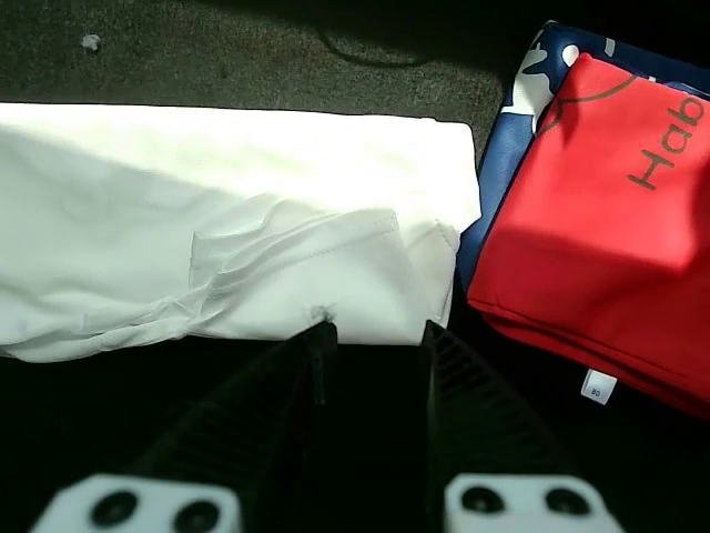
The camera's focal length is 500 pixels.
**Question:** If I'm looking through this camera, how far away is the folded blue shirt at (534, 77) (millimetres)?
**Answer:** 266

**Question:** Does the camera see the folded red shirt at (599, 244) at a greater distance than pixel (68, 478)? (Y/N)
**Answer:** N.

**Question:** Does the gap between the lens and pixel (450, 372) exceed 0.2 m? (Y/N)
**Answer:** N.

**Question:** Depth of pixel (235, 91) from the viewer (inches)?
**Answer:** 11.1

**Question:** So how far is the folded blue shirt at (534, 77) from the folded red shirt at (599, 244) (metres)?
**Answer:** 0.094

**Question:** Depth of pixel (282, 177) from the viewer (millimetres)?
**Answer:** 255

